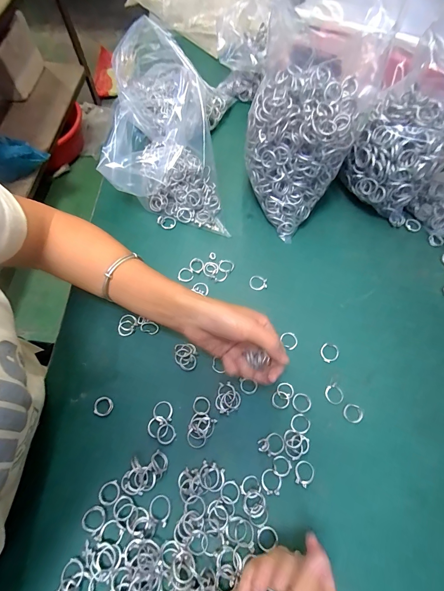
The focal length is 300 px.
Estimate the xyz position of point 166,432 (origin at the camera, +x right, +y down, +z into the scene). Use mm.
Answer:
(-61, 151, 325)

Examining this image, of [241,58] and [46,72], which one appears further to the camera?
[46,72]

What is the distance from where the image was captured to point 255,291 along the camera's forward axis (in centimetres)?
40.9

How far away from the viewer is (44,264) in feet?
1.12

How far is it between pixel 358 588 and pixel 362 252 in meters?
0.39

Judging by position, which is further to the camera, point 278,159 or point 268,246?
point 268,246

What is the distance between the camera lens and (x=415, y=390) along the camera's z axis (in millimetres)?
355

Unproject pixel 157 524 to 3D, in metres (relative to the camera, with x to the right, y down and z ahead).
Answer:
(-0.064, 0.224, 0.289)

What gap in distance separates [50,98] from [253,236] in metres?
1.46

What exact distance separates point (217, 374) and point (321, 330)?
0.477 feet

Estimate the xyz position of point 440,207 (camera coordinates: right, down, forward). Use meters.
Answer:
(0.325, -0.131, 0.441)

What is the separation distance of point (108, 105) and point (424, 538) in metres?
1.97

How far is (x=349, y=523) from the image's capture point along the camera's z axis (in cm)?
29.9

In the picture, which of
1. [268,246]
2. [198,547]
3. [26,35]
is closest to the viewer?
[198,547]

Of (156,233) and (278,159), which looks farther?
(156,233)

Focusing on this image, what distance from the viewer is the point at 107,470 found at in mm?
307

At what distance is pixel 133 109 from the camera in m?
0.45

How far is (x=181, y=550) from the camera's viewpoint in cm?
28.0

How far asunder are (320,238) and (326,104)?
172 mm

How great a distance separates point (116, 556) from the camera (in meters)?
0.28

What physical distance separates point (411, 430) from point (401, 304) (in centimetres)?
16.2

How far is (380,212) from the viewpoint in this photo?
17.93 inches

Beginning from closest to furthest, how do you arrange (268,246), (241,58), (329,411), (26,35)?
(329,411)
(268,246)
(241,58)
(26,35)
